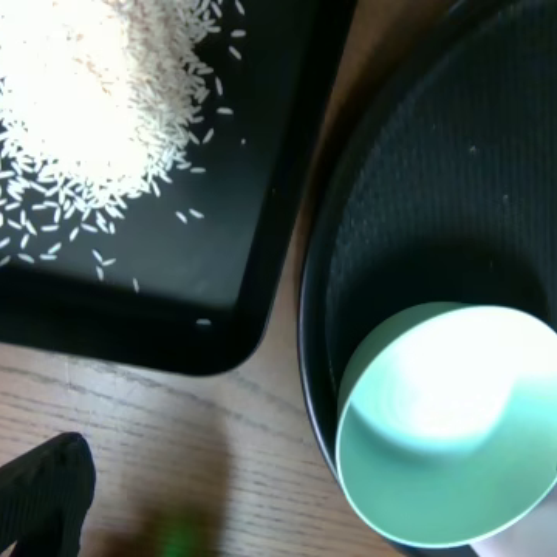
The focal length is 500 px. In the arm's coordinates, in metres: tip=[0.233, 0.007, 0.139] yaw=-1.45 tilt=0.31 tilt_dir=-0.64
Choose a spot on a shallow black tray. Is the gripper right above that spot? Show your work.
Shallow black tray: pixel (186, 325)
Spot straight below the gripper: (263, 294)
Error right in the picture ~ -0.034 m
Error up in the picture ~ -0.022 m
Picture right, in the arm's axes = (cos(yaw), sin(yaw)) = (cos(-1.45), sin(-1.45)) = (0.121, -0.993)
Picture up, in the arm's axes = (-sin(yaw), cos(yaw)) = (0.993, 0.121)
Move = error right * picture right + error up * picture up = -0.034 * (0.121, -0.993) + (-0.022) * (0.993, 0.121) = (-0.026, 0.031) m
Target = tip + move = (0.233, 0.007) + (-0.026, 0.031) = (0.207, 0.038) m
Length of the move = sqrt((-0.026)**2 + 0.031**2) = 0.040 m
Lined up (within 0.02 m)? 0.040 >= 0.02, so no
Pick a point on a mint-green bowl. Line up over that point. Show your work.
Mint-green bowl: pixel (460, 392)
Spot straight below the gripper: (263, 294)
Error right in the picture ~ 0.107 m
Error up in the picture ~ -0.066 m
Picture right, in the arm's axes = (cos(yaw), sin(yaw)) = (cos(-1.45), sin(-1.45)) = (0.121, -0.993)
Picture up, in the arm's axes = (-sin(yaw), cos(yaw)) = (0.993, 0.121)
Move = error right * picture right + error up * picture up = 0.107 * (0.121, -0.993) + (-0.066) * (0.993, 0.121) = (-0.053, -0.114) m
Target = tip + move = (0.233, 0.007) + (-0.053, -0.114) = (0.180, -0.107) m
Length of the move = sqrt((-0.053)**2 + (-0.114)**2) = 0.126 m
Lined up already (within 0.02 m)? 0.126 >= 0.02, so no
